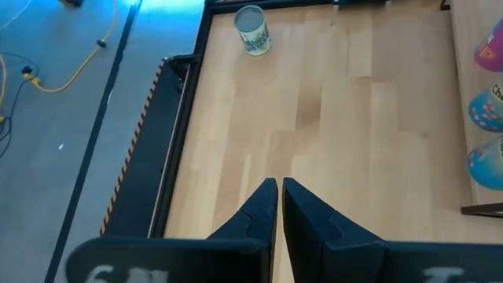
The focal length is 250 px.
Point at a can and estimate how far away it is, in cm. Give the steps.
Pixel: (250, 24)
Edge pixels: (239, 35), (266, 26)
Apparent span = √((266 − 239)² + (35 − 26)²) = 28 px
Real span ≈ 5.8 cm
Depth = focal length × real span / apparent span = 250 × 5.8 / 28 = 51.8 cm
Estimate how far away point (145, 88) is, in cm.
180.2
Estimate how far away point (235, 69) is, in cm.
59.5
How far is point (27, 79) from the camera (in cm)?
216.9
